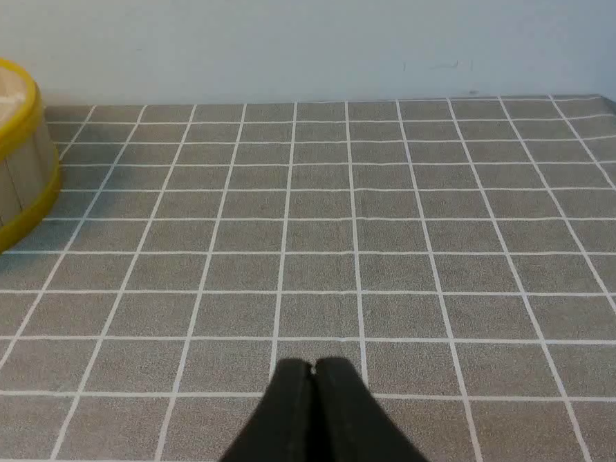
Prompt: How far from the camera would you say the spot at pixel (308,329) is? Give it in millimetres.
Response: ~343 mm

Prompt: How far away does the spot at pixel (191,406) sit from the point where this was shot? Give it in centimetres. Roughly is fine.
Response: ~30 cm

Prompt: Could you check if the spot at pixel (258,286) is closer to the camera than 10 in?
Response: no

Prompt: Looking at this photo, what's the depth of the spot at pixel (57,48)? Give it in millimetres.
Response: ~573 mm

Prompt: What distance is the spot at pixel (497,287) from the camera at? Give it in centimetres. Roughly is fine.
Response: ~37 cm

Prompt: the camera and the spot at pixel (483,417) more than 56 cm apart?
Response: no

